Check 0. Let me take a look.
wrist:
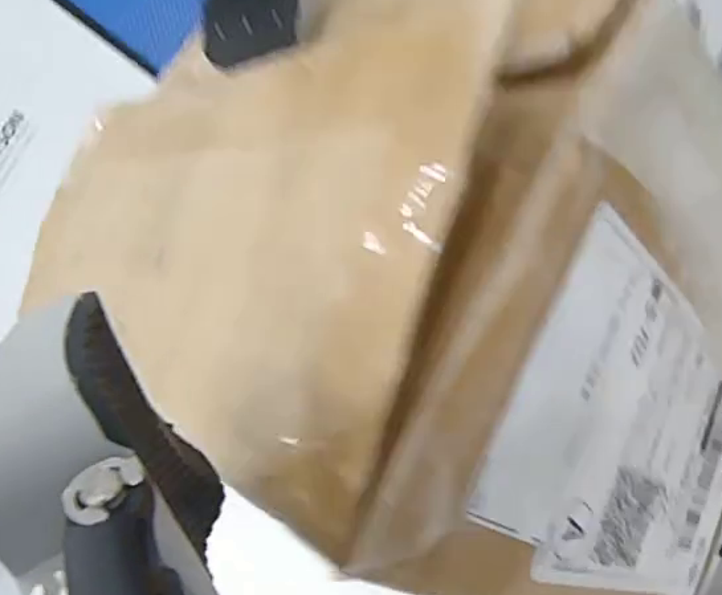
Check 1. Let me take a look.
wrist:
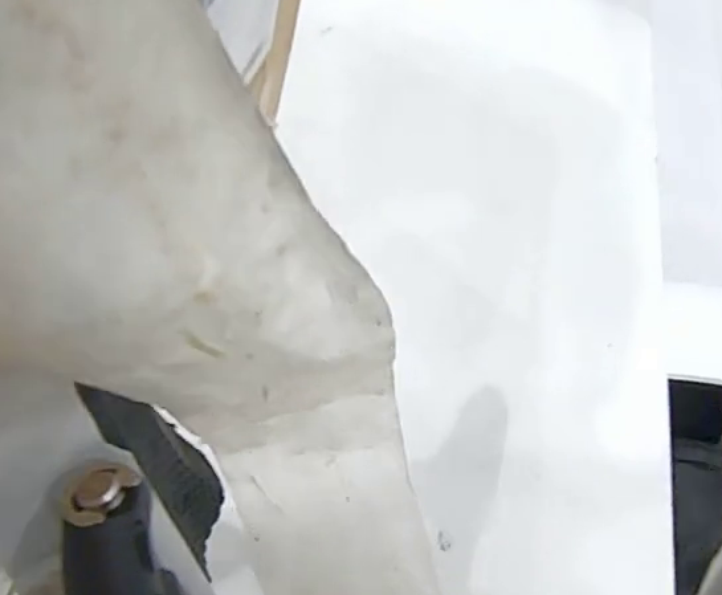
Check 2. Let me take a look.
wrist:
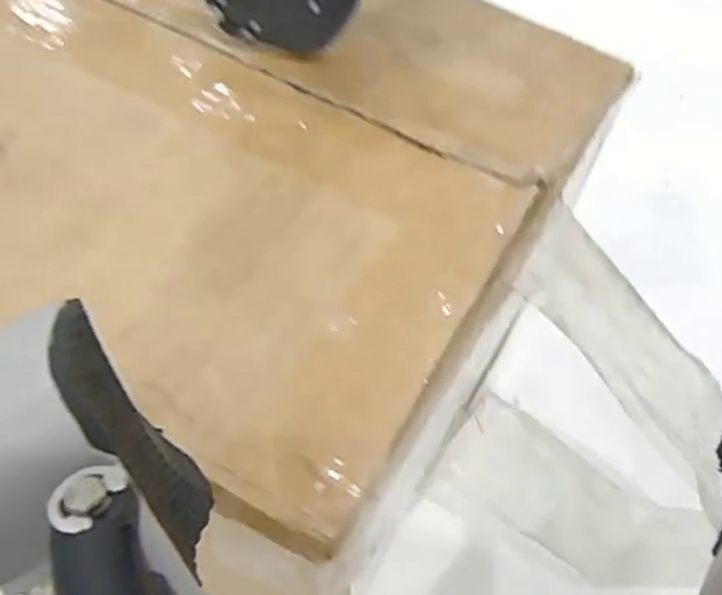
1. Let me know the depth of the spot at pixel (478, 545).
293 millimeters.
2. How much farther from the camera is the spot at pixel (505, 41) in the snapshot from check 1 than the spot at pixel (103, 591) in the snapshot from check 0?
219 millimeters.
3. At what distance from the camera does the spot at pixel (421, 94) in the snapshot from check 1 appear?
266 millimeters.
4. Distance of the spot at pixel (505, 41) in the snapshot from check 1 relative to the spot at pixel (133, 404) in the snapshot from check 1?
254 millimeters.
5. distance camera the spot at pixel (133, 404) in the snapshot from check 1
104 millimeters.
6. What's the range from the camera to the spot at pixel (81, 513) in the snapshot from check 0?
81 millimeters.
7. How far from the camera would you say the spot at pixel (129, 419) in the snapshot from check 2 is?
102 millimeters.
